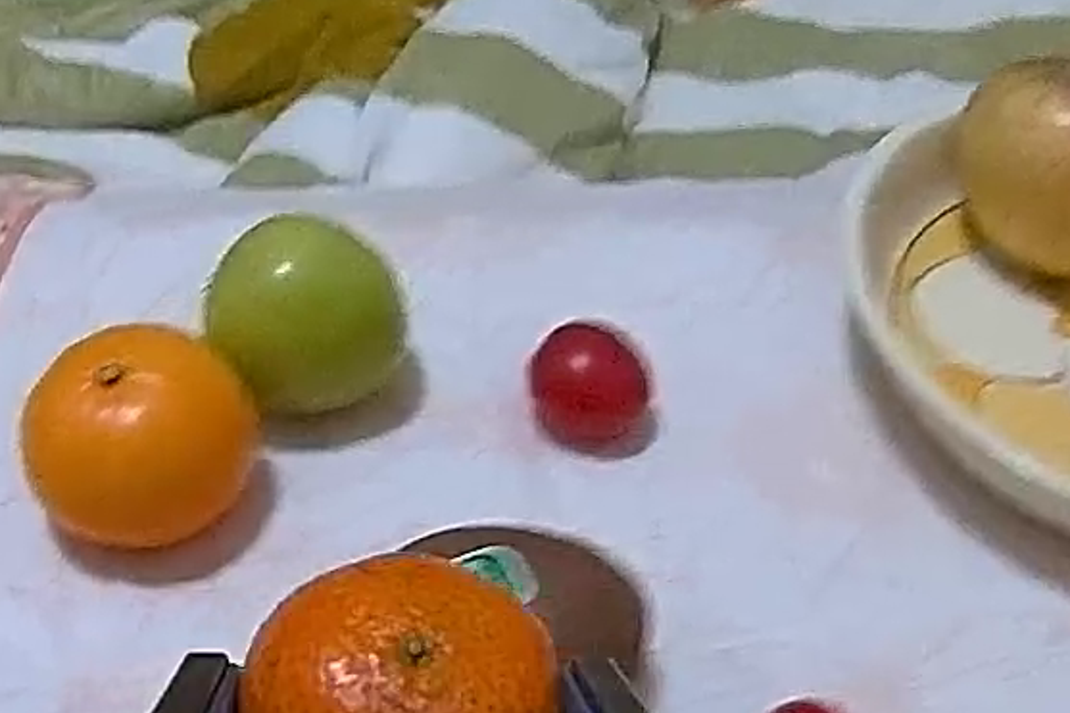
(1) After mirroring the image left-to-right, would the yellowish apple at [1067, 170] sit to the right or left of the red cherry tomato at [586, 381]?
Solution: left
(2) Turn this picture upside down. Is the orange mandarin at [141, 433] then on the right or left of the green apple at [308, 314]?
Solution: right
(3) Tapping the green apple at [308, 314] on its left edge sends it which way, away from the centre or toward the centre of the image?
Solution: toward the centre
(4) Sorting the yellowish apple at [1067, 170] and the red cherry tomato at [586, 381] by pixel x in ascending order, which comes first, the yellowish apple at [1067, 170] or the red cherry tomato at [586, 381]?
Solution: the red cherry tomato
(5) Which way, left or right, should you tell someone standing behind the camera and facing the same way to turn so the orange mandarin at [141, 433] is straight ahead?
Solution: left
